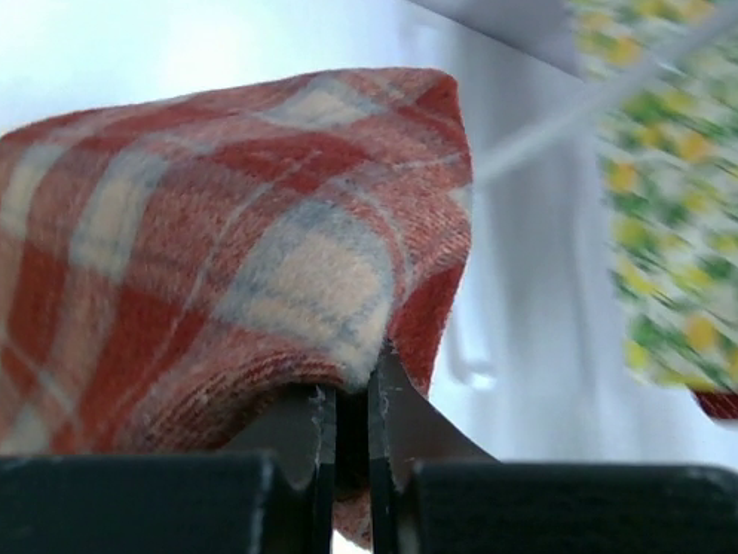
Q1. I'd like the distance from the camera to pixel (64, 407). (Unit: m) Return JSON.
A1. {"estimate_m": 0.144}

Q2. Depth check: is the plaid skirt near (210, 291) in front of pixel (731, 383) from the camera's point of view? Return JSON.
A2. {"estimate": true}

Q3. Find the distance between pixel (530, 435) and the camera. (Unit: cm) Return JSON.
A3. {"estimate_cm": 54.6}

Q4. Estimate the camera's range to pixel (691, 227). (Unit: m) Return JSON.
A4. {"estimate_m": 0.389}

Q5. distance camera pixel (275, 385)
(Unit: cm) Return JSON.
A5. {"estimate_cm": 10.0}

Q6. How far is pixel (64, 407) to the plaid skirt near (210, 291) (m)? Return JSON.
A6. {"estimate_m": 0.061}

